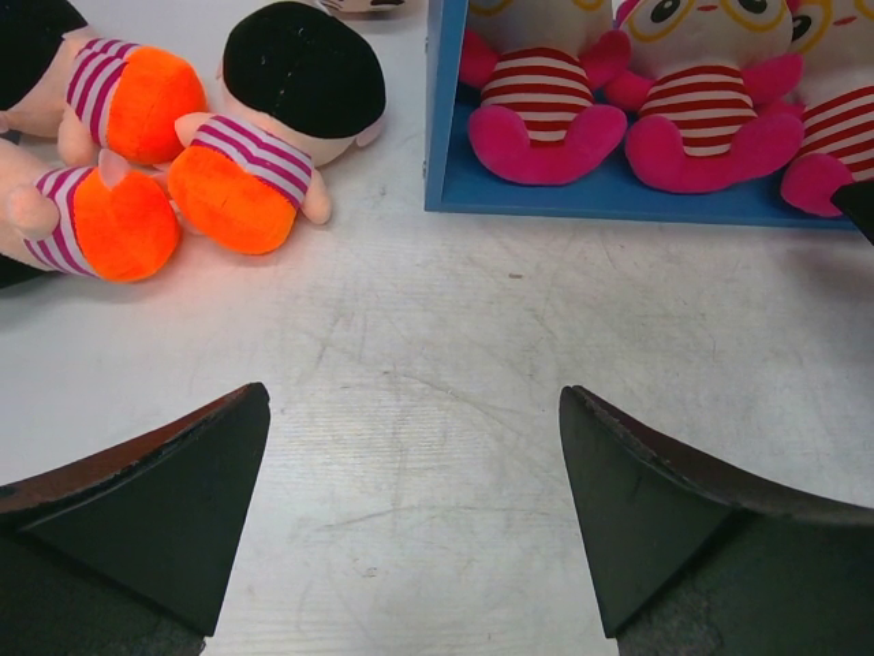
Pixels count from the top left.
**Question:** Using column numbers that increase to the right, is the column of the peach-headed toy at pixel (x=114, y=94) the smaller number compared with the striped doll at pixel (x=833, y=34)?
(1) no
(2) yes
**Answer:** 2

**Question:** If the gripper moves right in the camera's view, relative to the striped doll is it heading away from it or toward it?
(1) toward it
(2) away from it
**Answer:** 1

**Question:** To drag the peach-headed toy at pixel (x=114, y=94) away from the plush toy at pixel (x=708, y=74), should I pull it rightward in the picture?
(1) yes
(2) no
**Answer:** 2

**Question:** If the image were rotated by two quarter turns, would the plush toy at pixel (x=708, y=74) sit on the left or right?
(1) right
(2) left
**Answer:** 2

